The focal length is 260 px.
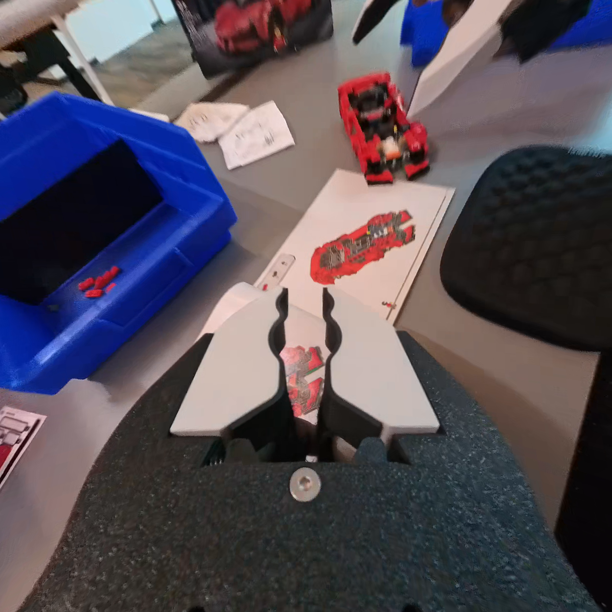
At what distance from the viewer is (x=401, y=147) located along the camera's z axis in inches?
10.67

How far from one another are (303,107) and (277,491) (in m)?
0.467

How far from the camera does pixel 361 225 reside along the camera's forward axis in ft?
0.817

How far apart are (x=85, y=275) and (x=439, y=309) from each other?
36.4cm

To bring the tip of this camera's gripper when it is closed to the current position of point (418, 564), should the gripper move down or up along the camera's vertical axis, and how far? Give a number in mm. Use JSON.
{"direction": "down", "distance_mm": 49}

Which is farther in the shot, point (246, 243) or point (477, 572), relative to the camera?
point (246, 243)

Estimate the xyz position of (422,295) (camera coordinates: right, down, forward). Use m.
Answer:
(0.092, -0.009, 0.203)

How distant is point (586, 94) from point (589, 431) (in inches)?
13.95

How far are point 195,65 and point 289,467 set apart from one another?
2.601 ft

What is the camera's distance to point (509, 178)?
217 millimetres

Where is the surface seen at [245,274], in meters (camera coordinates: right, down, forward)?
(-0.059, -0.030, 0.249)

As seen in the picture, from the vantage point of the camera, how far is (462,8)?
0.191 meters

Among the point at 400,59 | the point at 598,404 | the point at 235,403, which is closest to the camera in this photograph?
the point at 235,403

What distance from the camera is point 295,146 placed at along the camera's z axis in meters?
0.336

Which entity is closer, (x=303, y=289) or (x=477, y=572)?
(x=477, y=572)

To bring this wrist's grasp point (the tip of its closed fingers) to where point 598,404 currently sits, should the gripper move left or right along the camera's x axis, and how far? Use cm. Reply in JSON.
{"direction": "right", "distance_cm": 16.8}

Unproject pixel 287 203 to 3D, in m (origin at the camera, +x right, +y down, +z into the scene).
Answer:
(-0.020, -0.114, 0.285)

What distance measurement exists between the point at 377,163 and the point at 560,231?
0.163m

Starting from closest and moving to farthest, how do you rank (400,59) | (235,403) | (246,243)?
(235,403) < (246,243) < (400,59)

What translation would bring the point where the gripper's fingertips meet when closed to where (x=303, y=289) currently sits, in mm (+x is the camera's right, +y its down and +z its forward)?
(-2, -5, 81)

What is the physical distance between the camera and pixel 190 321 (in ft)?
0.768

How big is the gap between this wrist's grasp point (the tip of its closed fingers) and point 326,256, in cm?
10.4

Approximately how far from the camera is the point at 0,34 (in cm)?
30.2

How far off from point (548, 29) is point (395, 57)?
1.101 feet

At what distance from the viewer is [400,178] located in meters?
0.269

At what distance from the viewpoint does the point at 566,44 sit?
1.038 feet

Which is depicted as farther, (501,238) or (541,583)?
(501,238)
